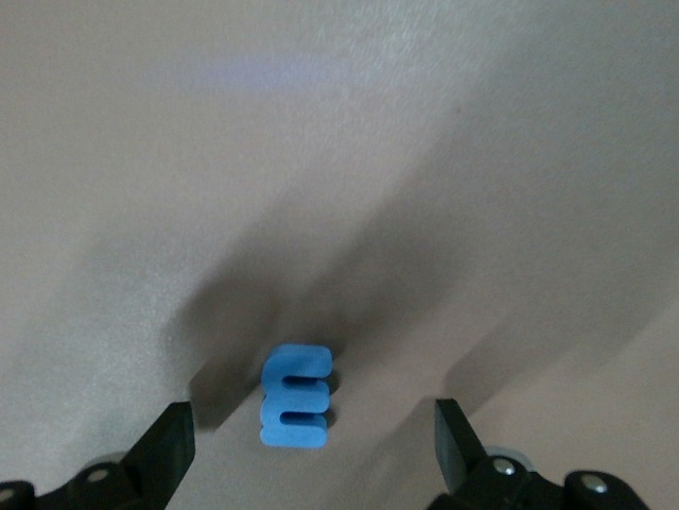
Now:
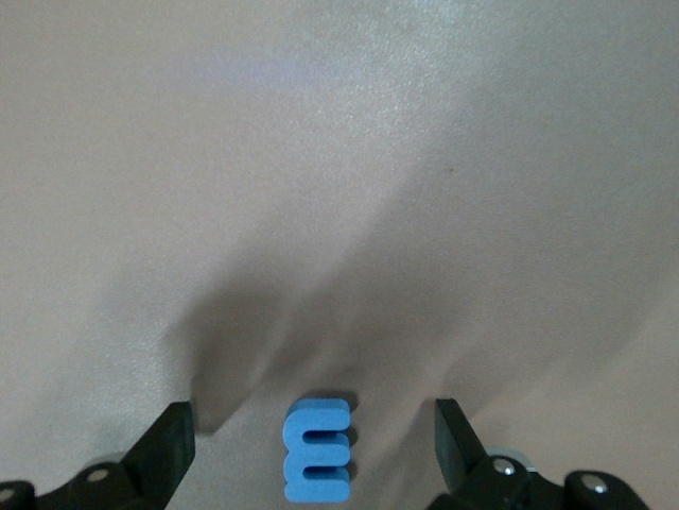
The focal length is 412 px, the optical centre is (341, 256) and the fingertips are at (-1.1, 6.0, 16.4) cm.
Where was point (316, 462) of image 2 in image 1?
[294, 408]
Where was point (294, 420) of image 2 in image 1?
[273, 364]
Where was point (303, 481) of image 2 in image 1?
[280, 426]
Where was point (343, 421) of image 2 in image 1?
[324, 368]
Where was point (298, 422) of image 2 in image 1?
[278, 366]
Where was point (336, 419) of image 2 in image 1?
[317, 365]
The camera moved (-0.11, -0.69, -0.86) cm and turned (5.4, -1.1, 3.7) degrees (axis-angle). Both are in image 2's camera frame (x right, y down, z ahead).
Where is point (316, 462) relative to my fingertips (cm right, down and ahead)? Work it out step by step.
Same point in image 1: (294, 408)
Lens distortion: small
Without the rotation = (294, 408) rotated by (-5.4, 1.1, -3.7) degrees = (312, 456)
Shift in y = 456 - 462 = -6 px, too small to triangulate
Depth ≈ 14.8 cm
Right of the camera = (x - centre x) · depth / focal length = (316 - 341) · 14.8 / 412 = -0.9 cm
Down from the camera = (y - centre y) · depth / focal length = (462 - 256) · 14.8 / 412 = 7.4 cm
From the fingertips = (right, down, depth) - fingertips = (-0.9, 7.4, 14.8) - (-1.1, 6.0, 16.4) = (0.2, 1.4, -1.6) cm
Between the fingers? maybe
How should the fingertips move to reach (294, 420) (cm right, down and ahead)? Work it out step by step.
Same point in image 1: (273, 364)
Lens distortion: small
Without the rotation = (273, 364) rotated by (-5.4, 1.1, -3.7) degrees = (288, 410)
Shift in y = 410 - 420 = -10 px
Pixels from centre = 410 - 256 = 154 px
Depth = (focal length · move down - pixels from centre · move ahead) / shift = (412 · (-0.69) - 154 · (-0.86)) / (-10) = (-284.28 - (-132.44)) / (-10) = -151.84 / (-10) = 15.2 cm
Right of the camera = (x - centre x) · depth / focal length = (294 - 341) · 15.2 / 412 = -1.7 cm
Down from the camera = (y - centre y) · depth / focal length = (420 - 256) · 15.2 / 412 = 6.1 cm
From the fingertips = (right, down, depth) - fingertips = (-1.7, 6.1, 15.2) - (-1.1, 6.0, 16.4) = (-0.6, 0.1, -1.2) cm
Between the fingers? yes
